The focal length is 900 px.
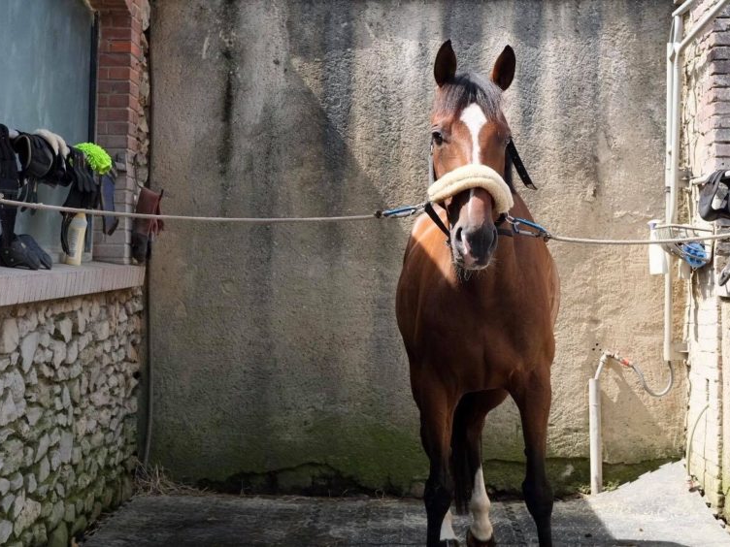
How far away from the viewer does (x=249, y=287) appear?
18.7ft

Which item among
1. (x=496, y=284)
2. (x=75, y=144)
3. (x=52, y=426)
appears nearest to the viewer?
(x=496, y=284)

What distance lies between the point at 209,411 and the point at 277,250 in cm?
111

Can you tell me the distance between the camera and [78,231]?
4.69 meters

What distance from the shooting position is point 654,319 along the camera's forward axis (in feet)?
18.4

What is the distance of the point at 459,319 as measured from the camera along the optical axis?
11.3 ft

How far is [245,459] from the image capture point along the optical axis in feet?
18.6

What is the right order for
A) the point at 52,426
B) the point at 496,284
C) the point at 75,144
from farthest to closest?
the point at 75,144, the point at 52,426, the point at 496,284

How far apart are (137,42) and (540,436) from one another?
11.5 ft

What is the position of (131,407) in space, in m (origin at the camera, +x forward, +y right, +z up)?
(5.55, -1.44, -0.83)

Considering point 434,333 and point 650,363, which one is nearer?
point 434,333

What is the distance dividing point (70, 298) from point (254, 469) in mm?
1809

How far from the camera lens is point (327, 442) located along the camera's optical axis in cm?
565

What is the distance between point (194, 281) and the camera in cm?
574

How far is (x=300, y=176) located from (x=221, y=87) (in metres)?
0.77

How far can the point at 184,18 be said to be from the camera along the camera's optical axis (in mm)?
5813

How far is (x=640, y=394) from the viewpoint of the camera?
5555mm

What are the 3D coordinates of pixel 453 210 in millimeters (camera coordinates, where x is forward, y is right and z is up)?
(3033, 302, 212)

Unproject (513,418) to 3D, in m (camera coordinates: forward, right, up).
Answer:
(5.61, 0.93, -0.91)

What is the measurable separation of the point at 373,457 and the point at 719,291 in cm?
229

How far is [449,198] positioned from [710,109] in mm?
2622

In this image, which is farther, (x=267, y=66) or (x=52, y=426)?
(x=267, y=66)

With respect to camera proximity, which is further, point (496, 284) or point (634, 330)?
point (634, 330)
